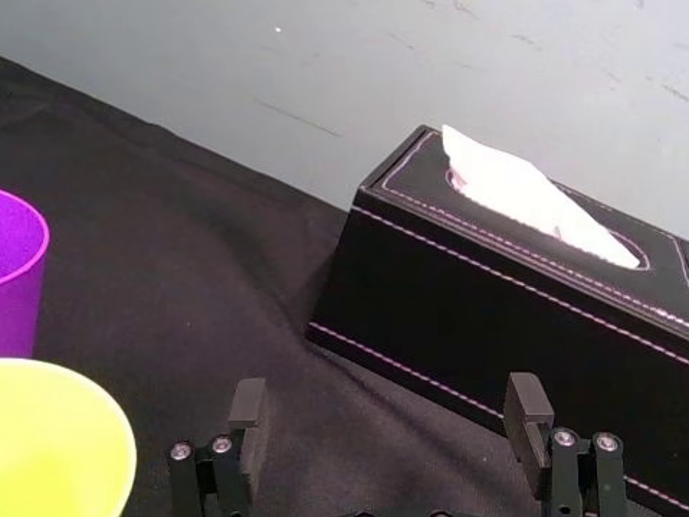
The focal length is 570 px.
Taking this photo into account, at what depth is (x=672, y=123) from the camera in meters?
0.564

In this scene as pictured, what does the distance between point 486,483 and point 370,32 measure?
1.681ft

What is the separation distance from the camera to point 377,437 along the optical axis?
0.857ft

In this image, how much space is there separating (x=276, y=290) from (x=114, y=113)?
0.764ft

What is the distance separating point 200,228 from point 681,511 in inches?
12.20

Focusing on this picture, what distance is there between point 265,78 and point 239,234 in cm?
38.6

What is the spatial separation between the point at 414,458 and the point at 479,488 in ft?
0.108

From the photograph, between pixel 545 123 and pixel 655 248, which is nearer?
pixel 655 248

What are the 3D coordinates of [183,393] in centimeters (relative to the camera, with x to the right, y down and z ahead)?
(-7.2, 6.1, 25.1)

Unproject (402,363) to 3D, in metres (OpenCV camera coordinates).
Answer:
(0.030, 0.055, 0.291)

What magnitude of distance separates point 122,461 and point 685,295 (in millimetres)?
257

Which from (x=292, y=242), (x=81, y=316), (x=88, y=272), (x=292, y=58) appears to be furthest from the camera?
(x=292, y=58)

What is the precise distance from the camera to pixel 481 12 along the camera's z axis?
0.583 m

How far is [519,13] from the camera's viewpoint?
57.1 centimetres

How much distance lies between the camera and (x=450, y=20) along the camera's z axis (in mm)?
596

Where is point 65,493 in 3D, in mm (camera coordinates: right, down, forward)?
(-80, 68, 160)

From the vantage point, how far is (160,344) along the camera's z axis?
0.272m

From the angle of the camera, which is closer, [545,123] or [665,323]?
[665,323]

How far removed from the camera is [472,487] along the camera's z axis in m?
0.254

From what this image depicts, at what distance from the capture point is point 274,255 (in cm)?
35.9

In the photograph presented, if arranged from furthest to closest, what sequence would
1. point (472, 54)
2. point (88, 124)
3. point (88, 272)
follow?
1. point (472, 54)
2. point (88, 124)
3. point (88, 272)

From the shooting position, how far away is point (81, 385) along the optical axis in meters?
0.142

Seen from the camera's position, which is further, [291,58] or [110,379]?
[291,58]
